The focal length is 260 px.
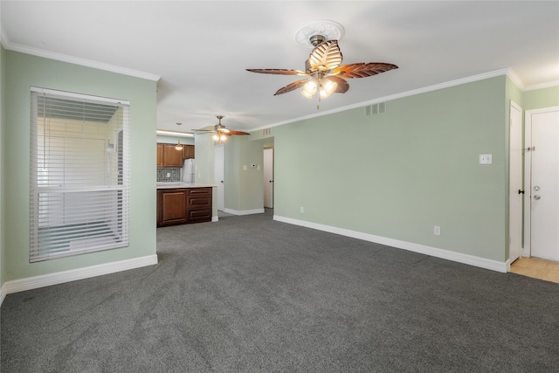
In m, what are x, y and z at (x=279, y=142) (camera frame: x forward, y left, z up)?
(6.57, 0.01, 1.09)

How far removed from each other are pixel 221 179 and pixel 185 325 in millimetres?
6334

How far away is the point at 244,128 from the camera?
7391 mm

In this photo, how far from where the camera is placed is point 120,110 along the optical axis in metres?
3.26

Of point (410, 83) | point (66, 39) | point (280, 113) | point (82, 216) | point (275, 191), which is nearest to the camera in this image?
point (66, 39)

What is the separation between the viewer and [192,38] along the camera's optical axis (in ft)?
8.18

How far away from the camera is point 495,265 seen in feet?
10.8

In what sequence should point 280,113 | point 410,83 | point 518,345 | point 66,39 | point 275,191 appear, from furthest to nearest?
point 275,191, point 280,113, point 410,83, point 66,39, point 518,345

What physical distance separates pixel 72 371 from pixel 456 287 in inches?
133

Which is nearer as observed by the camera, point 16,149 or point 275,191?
point 16,149

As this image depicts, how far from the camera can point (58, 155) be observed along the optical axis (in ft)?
9.35

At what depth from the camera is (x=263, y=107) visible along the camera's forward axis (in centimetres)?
507

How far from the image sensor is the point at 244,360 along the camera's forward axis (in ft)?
5.61

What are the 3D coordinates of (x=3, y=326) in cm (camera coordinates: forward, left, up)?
(205, 215, -109)

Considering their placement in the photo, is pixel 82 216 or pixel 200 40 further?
pixel 82 216

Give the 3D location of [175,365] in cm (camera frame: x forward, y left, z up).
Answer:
(166, 65, -113)

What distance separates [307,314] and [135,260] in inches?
91.5

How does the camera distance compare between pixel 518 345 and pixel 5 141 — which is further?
pixel 5 141

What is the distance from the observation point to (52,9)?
2.06 meters

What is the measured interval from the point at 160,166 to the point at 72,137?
611 cm

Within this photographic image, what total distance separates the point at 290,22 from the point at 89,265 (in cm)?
335

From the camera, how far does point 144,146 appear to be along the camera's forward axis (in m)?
3.32

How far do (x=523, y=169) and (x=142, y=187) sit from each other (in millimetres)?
5313
